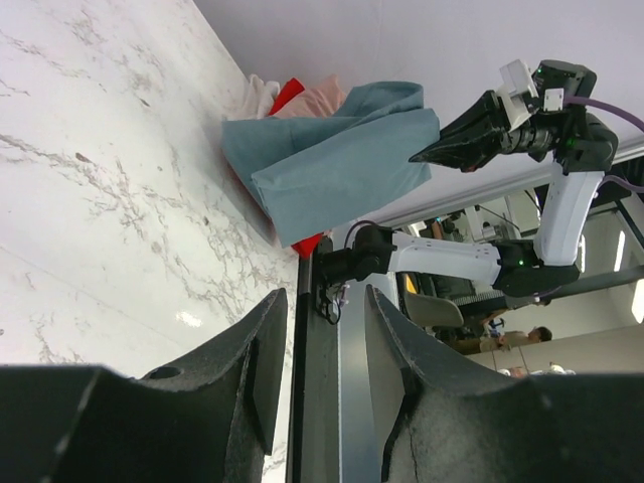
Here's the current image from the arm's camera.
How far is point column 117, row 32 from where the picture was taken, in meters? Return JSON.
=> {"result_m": 0.438}
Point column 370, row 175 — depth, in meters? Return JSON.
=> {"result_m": 0.547}
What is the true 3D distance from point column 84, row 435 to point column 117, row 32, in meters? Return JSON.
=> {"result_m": 0.525}
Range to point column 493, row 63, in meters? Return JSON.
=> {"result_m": 0.763}
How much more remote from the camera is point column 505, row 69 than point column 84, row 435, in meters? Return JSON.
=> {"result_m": 0.430}
